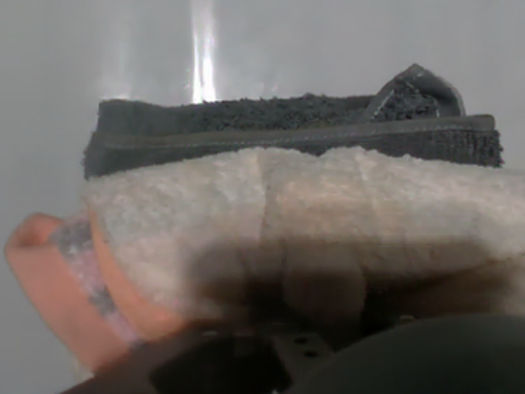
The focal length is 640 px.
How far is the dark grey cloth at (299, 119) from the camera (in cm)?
28.9
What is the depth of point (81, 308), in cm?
15.8
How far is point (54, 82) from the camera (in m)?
0.334
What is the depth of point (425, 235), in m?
0.149
